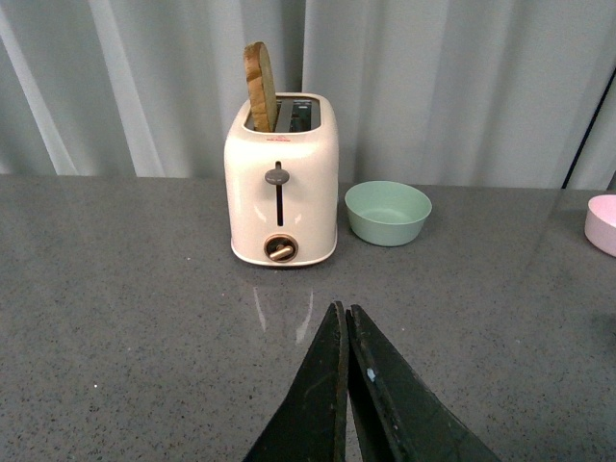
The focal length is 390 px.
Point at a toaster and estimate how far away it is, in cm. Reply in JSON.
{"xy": [281, 172], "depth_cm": 38.2}
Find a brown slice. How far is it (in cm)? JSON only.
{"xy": [262, 91], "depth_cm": 43.0}
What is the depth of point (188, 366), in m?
0.359
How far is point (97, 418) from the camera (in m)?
0.315
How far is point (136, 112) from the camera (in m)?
0.614
